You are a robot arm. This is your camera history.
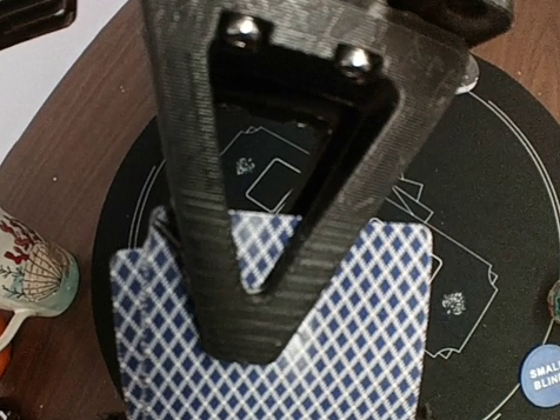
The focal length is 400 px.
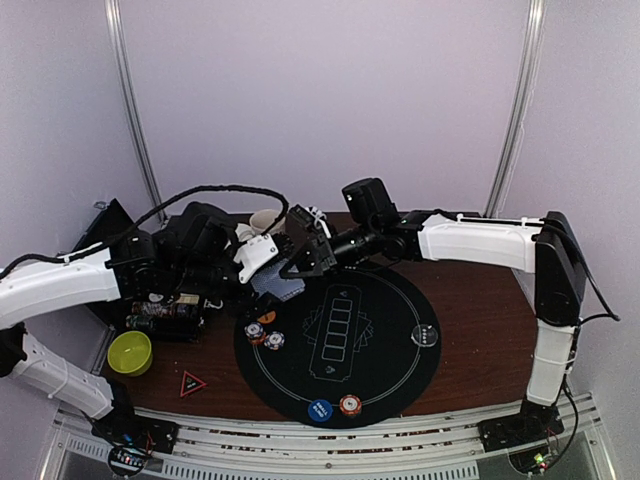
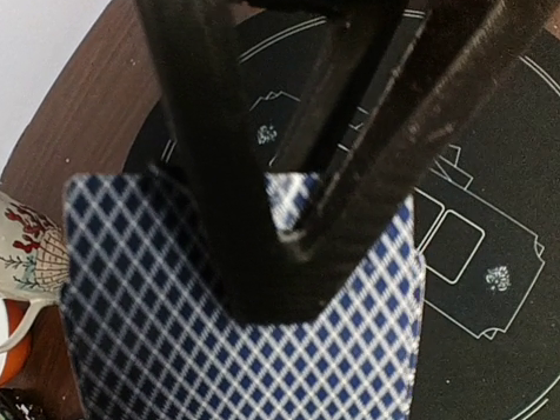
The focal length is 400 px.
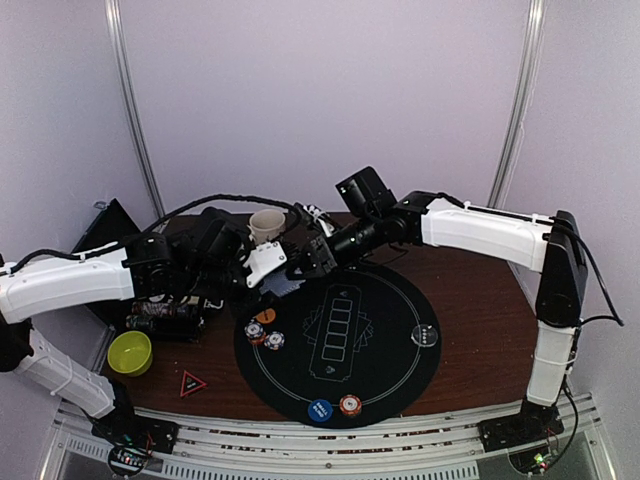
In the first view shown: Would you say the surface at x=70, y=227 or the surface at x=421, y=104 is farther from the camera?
surface at x=70, y=227
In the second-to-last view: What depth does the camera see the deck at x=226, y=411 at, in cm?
5.9
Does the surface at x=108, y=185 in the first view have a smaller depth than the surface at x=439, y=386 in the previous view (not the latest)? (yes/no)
no
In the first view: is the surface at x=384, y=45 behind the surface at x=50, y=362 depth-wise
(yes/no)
no
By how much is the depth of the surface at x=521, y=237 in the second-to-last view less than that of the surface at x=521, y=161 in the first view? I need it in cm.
6.0
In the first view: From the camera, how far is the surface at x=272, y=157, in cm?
36.7
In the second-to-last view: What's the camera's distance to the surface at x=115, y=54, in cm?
45.6
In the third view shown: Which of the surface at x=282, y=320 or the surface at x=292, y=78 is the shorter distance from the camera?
surface at x=282, y=320
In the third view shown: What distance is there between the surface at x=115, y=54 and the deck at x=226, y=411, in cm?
50.3
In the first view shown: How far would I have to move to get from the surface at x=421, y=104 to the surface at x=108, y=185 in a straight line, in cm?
39.3
